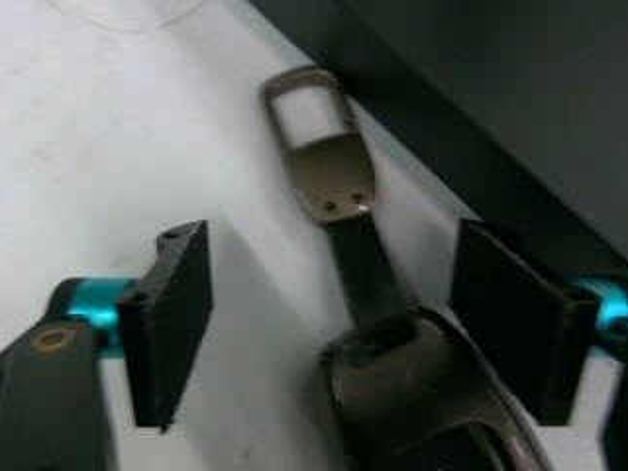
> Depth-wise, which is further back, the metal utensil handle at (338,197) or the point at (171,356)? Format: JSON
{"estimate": "metal utensil handle at (338,197)"}
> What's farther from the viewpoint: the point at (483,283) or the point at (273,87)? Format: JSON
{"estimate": "point at (273,87)"}
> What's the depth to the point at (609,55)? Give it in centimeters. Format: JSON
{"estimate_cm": 11.9}
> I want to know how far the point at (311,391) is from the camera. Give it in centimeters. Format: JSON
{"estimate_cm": 10.2}
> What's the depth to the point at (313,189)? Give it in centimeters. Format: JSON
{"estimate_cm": 10.4}
